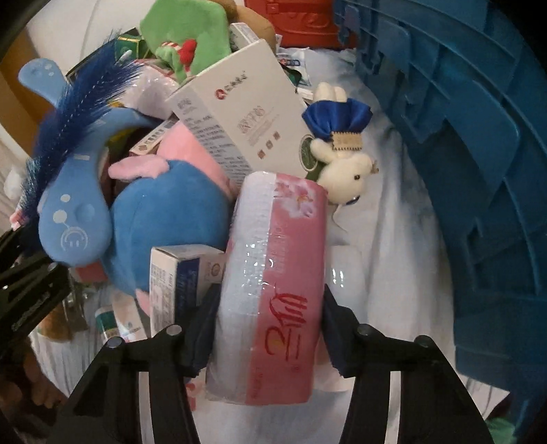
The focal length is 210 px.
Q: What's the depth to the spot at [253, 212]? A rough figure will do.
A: 104 mm.
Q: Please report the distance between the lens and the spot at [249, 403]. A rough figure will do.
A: 70 mm.
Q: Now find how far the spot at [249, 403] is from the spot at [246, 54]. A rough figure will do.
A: 190 mm.
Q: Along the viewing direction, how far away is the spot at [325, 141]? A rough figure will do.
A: 168 mm.
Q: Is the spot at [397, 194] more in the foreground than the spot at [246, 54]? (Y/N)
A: N.
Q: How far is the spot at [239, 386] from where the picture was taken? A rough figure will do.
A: 73 mm.
